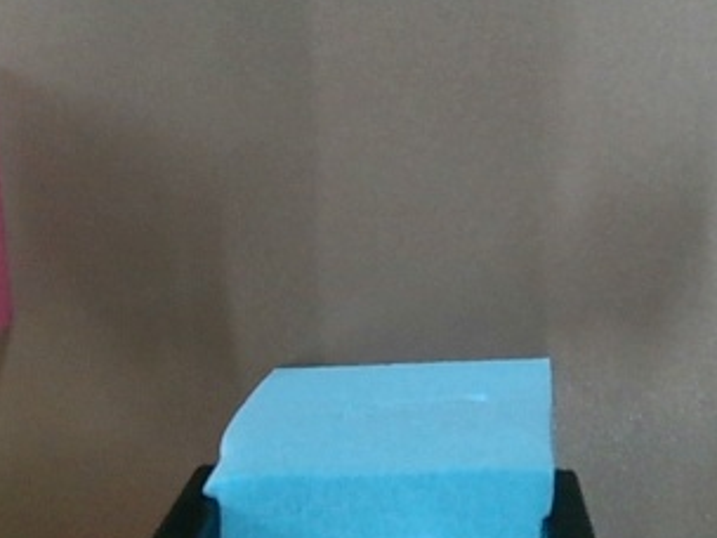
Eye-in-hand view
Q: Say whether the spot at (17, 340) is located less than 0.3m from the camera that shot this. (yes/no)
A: yes
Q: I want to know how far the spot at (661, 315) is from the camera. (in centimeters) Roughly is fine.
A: The depth is 18cm.
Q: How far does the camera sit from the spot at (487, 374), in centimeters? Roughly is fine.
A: Somewhere near 18cm.
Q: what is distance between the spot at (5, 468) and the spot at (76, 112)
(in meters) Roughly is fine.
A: That's roughly 0.08m.
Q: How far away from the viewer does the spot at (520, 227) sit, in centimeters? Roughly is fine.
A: Looks like 19cm.
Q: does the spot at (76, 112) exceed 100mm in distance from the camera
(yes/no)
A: yes
